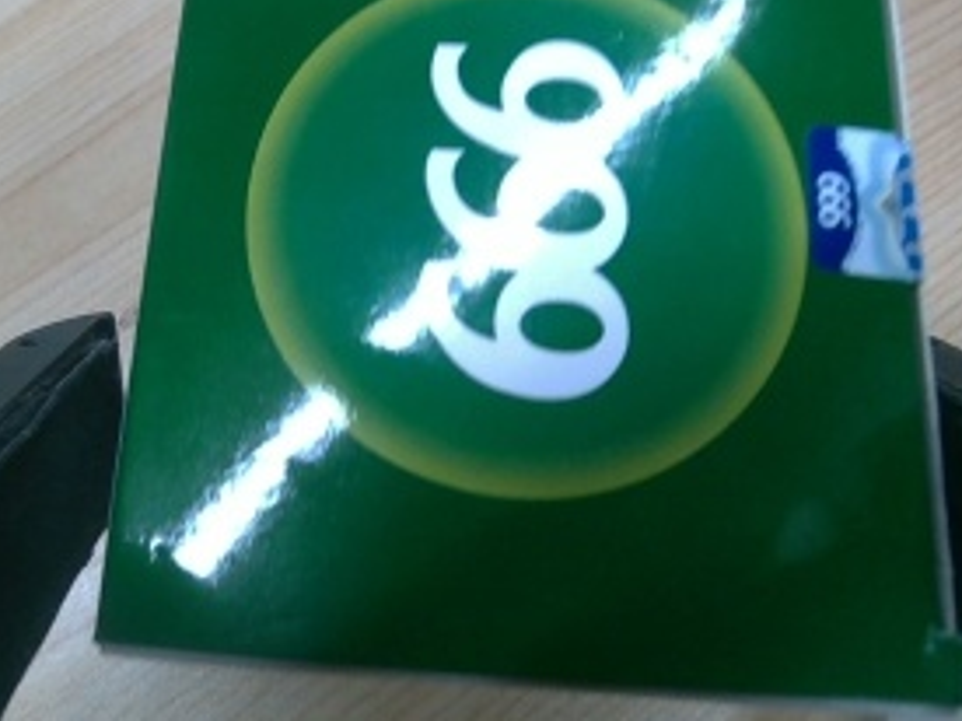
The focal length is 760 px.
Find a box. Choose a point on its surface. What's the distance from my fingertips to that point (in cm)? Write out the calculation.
Where the fingertips would meet: at (443, 351), depth ≈ 11.4 cm
Box: at (592, 414), depth ≈ 7.1 cm
Forward = object depth - fingertip depth = 7.1 - 11.4 = -4.3 cm
Right of the fingertips ≈ 1.0 cm
Down from the fingertips ≈ 0.3 cm
Straight-line distance = √(forward² + right² + down²) = √((-4.3)² + 1.0² + 0.3²) = 4.4 cm
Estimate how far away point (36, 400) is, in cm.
7.4
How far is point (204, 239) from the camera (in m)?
0.072
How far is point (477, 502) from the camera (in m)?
0.064
